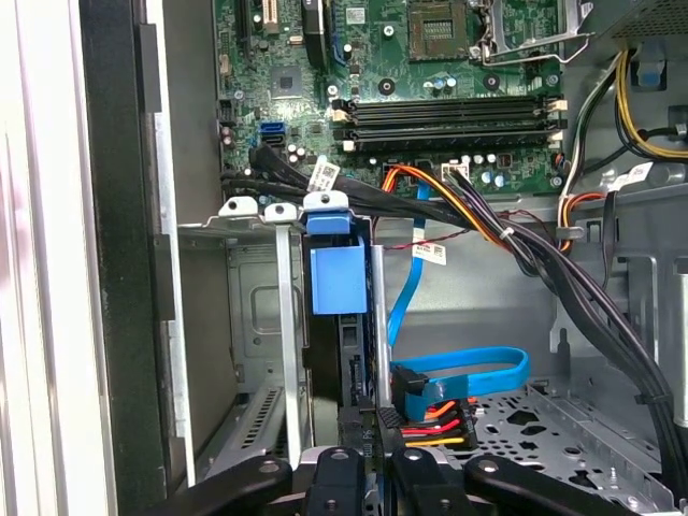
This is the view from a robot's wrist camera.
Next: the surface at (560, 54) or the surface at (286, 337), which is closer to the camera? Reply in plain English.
The surface at (286, 337), I think.
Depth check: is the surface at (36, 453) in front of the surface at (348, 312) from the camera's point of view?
nope
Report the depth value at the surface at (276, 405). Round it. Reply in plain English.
It's roughly 0.27 metres from the lens.
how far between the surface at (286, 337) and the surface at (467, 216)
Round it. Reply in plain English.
Approximately 0.14 metres.
